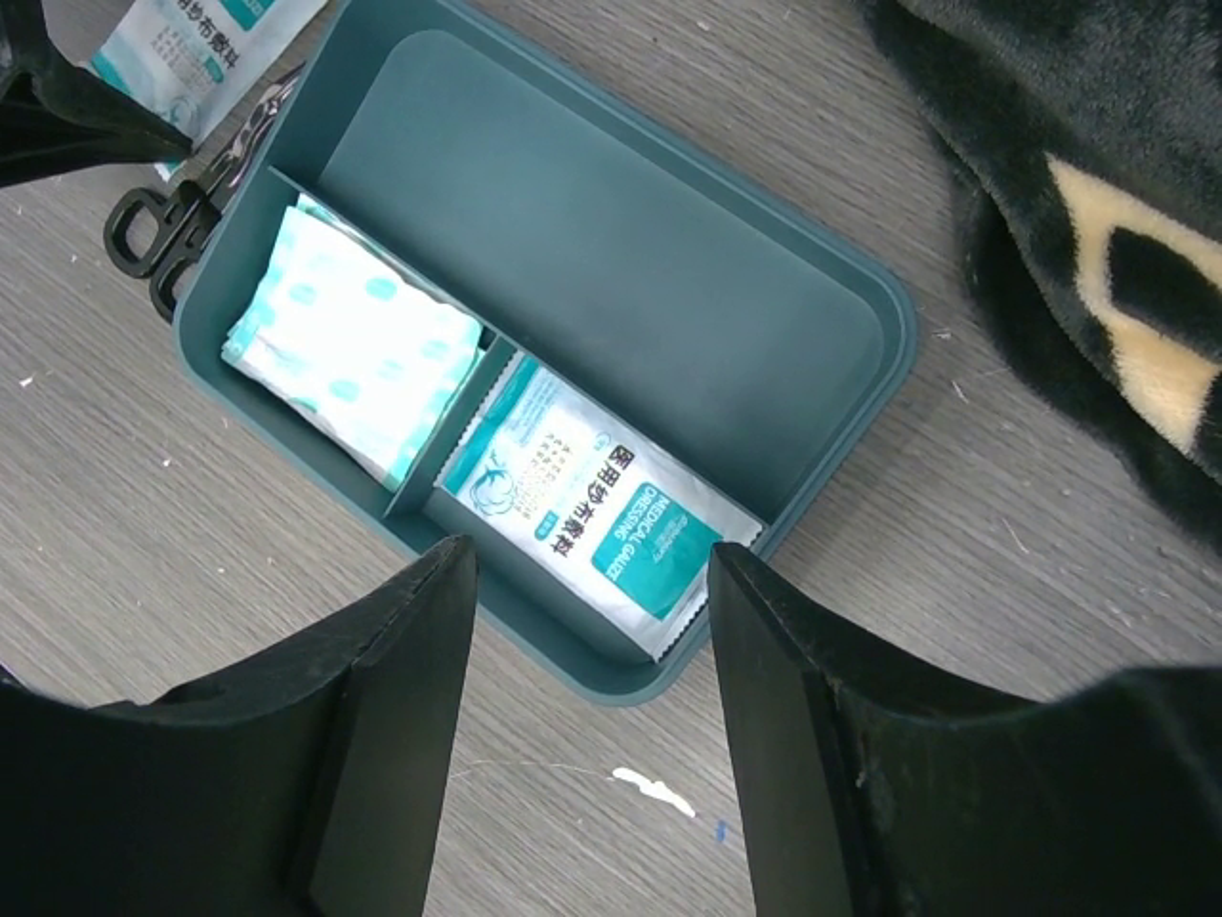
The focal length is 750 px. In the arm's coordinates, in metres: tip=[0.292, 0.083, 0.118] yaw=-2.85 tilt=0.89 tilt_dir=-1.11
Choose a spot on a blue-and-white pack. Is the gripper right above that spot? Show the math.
Blue-and-white pack: pixel (604, 511)
Going straight down, the gripper lands at: (657, 521)
Offset right in the picture ≈ -0.018 m
Offset up in the picture ≈ 0.003 m
Picture right, in the arm's axes = (cos(yaw), sin(yaw)) = (cos(-2.85), sin(-2.85)) = (-0.958, -0.287)
Picture up, in the arm's axes = (-sin(yaw), cos(yaw)) = (0.287, -0.958)
Move = offset right × picture right + offset up × picture up = -0.018 × (-0.958, -0.287) + 0.003 × (0.287, -0.958) = (0.018, 0.002) m
Goal = tip + move = (0.292, 0.083) + (0.018, 0.002) = (0.310, 0.085) m
Length of the move = √(0.018² + 0.002²) = 0.018 m
Lined up (within 0.02 m)? 0.018 < 0.02, so yes
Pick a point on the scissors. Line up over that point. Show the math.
Scissors: pixel (188, 214)
Going straight down, the gripper lands at: (657, 521)
Offset right in the picture ≈ -0.182 m
Offset up in the picture ≈ 0.115 m
Picture right, in the arm's axes = (cos(yaw), sin(yaw)) = (cos(-2.85), sin(-2.85)) = (-0.958, -0.287)
Picture up, in the arm's axes = (-sin(yaw), cos(yaw)) = (0.287, -0.958)
Move = offset right × picture right + offset up × picture up = -0.182 × (-0.958, -0.287) + 0.115 × (0.287, -0.958) = (0.207, -0.058) m
Goal = tip + move = (0.292, 0.083) + (0.207, -0.058) = (0.499, 0.025) m
Length of the move = √(0.207² + (-0.058)²) = 0.215 m
Lined up already (within 0.02 m)? 0.215 ≥ 0.02, so no
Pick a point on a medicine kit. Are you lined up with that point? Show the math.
Medicine kit: pixel (638, 285)
Going straight down, the gripper lands at: (657, 521)
Offset right in the picture ≈ -0.007 m
Offset up in the picture ≈ 0.078 m
Picture right, in the arm's axes = (cos(yaw), sin(yaw)) = (cos(-2.85), sin(-2.85)) = (-0.958, -0.287)
Picture up, in the arm's axes = (-sin(yaw), cos(yaw)) = (0.287, -0.958)
Move = offset right × picture right + offset up × picture up = -0.007 × (-0.958, -0.287) + 0.078 × (0.287, -0.958) = (0.029, -0.073) m
Goal = tip + move = (0.292, 0.083) + (0.029, -0.073) = (0.321, 0.010) m
Length of the move = √(0.029² + (-0.073)²) = 0.079 m
Lined up (within 0.02 m)? 0.079 ≥ 0.02, so no
